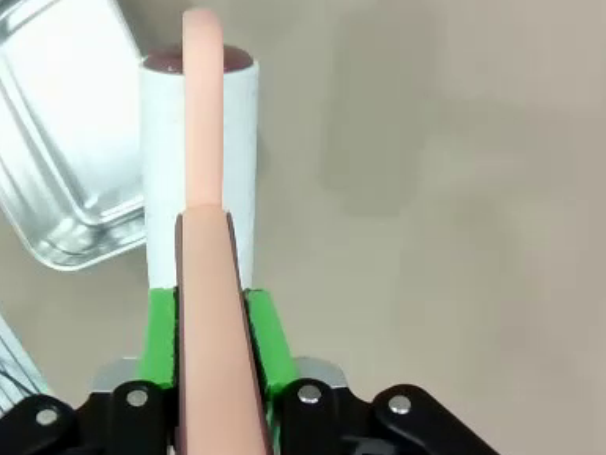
Is the gap between the camera and the point at (436, 408) smaller than 7 centimetres? (yes/no)
Answer: No.
I need to know which of the point at (161, 299) and the point at (65, 150) is farther from the camera.
Answer: The point at (65, 150).
Give me the range from the camera to the point at (79, 81). (Unit: cm)
Answer: 34.2 centimetres.
The point at (328, 315) is further than the point at (106, 406) by how much? (Unit: cm)
Answer: 28.7 centimetres.
depth of the point at (233, 262)
(Unit: cm)
Answer: 14.5 centimetres.
What distance is there between the point at (328, 315) and the point at (161, 299)? (Unit: cm)
Answer: 26.0 centimetres.
